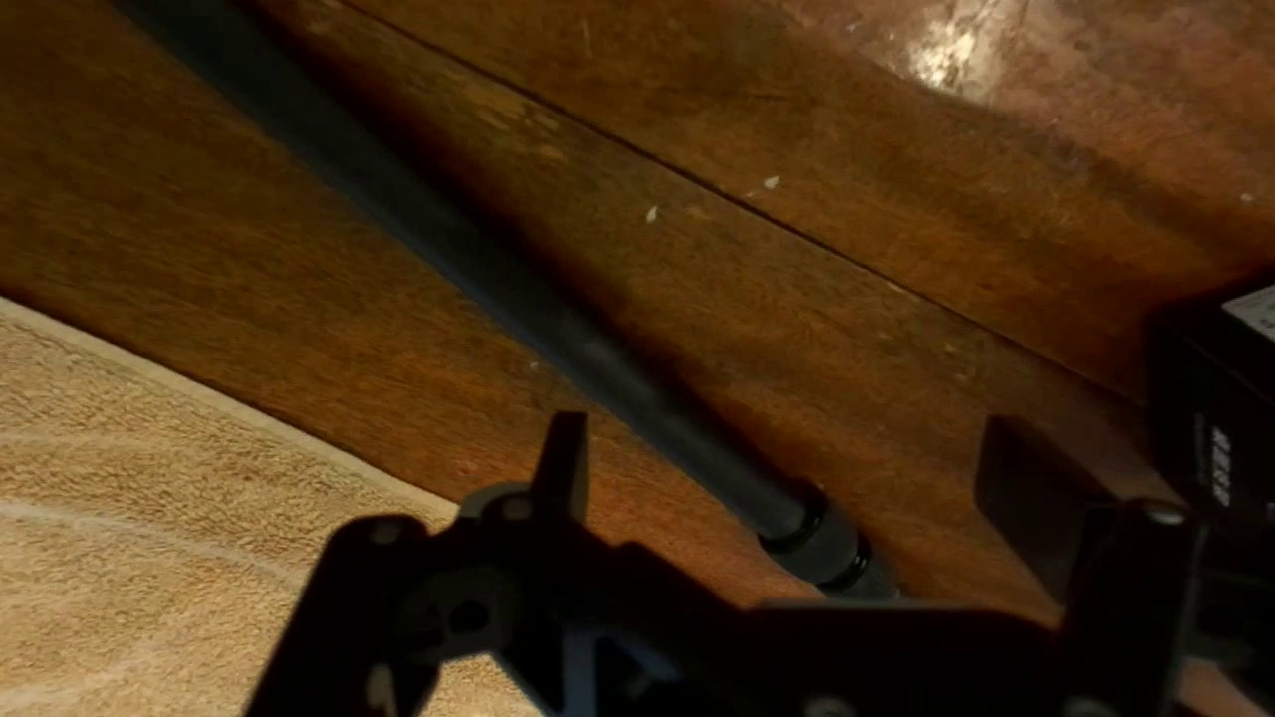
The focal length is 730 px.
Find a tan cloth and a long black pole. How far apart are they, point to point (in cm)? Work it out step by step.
Tan cloth: at (174, 501), depth ~ 28.0 cm
Long black pole: at (210, 33), depth ~ 18.8 cm
Gap across the image ~ 15.4 cm
Depth gap = 28.0 - 18.8 = 9.2 cm
Distance = sqrt(gap across the image**2 + depth gap**2) = sqrt(15.4**2 + 9.2**2) = 17.9 cm
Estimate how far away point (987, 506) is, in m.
0.155
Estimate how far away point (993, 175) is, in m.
0.238
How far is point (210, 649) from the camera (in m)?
0.330
